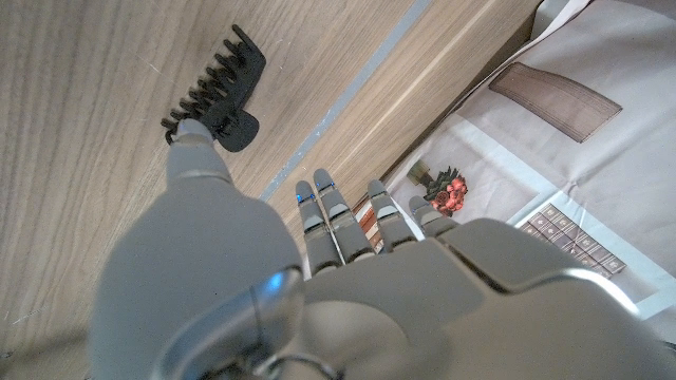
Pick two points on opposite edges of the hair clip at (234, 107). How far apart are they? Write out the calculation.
Actual span ~ 6.1 cm
Edge pixels: (198, 80), (259, 126)
Apparent span = sqrt((259 - 198)**2 + (126 - 80)**2) = 76 px
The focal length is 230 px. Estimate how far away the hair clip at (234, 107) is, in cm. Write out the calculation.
Depth = focal length * actual span / apparent span = 230 * 6.1 / 76 = 18.5 cm
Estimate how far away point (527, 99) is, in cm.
36.3
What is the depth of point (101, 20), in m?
0.148
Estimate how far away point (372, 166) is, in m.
0.479
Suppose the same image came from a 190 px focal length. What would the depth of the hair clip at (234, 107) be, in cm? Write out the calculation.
Depth = focal length * actual span / apparent span = 190 * 6.1 / 76 = 15.2 cm
